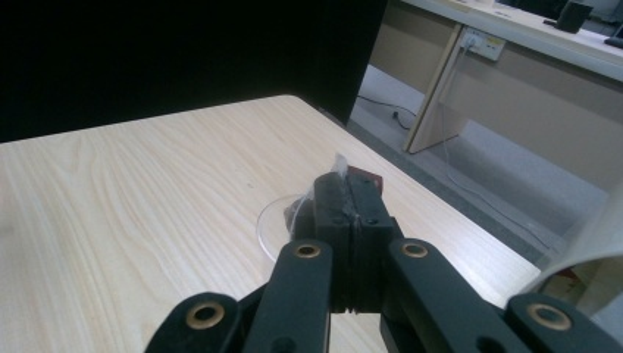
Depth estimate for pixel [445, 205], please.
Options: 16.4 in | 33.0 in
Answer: 16.4 in
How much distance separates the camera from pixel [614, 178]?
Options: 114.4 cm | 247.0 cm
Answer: 114.4 cm
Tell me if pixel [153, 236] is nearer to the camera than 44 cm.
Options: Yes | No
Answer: Yes
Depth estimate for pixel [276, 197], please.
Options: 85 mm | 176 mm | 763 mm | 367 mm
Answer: 367 mm
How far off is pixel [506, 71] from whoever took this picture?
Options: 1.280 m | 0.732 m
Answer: 1.280 m
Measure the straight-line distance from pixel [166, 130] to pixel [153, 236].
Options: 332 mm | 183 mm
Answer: 183 mm
